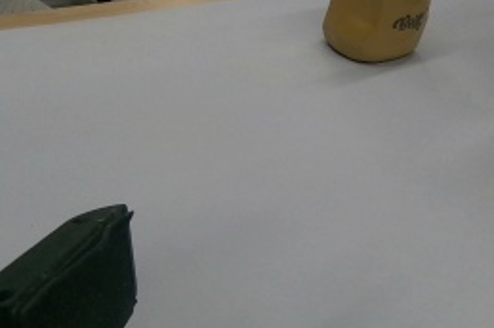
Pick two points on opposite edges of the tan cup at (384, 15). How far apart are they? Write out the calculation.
True size ≈ 7.8 cm
Opposite edges: (327, 15), (426, 15)
Apparent size = 426 - 327 = 99 px
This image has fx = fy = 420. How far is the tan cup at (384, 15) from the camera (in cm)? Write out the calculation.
Depth = focal length × true size / apparent size = 420 × 7.8 / 99 = 33.1 cm
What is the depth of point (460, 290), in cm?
17.9
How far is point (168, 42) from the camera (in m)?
0.337
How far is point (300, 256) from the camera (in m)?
0.186
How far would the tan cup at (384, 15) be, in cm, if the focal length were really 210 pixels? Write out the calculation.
Depth = focal length × true size / apparent size = 210 × 7.8 / 99 = 16.5 cm
